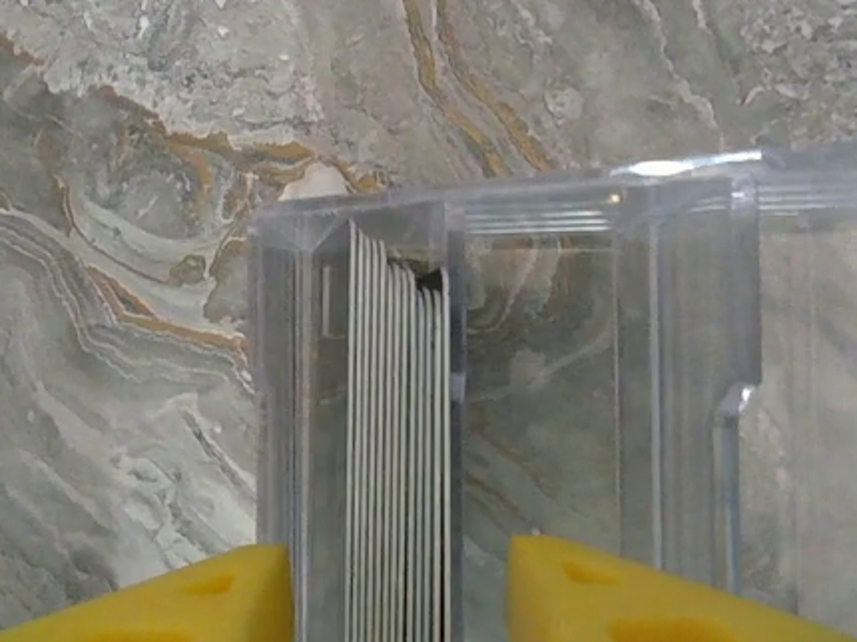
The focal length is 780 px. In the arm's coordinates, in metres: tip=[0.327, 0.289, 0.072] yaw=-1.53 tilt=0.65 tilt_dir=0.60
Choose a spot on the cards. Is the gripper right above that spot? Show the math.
Cards: pixel (399, 481)
Spot straight below the gripper: (462, 533)
Gap right in the picture ≈ -0.010 m
Gap up in the picture ≈ 0.007 m
Picture right, in the arm's axes = (cos(yaw), sin(yaw)) = (cos(-1.53), sin(-1.53)) = (0.041, -0.999)
Picture up, in the arm's axes = (-sin(yaw), cos(yaw)) = (0.999, 0.041)
Move = gap right * picture right + gap up * picture up = -0.010 * (0.041, -0.999) + 0.007 * (0.999, 0.041) = (0.007, 0.010) m
Goal = tip + move = (0.327, 0.289) + (0.007, 0.010) = (0.334, 0.299) m
Length of the move = sqrt(0.007^2 + 0.010^2) = 0.012 m
Lined up (within 0.02 m)? 0.012 < 0.02, so yes
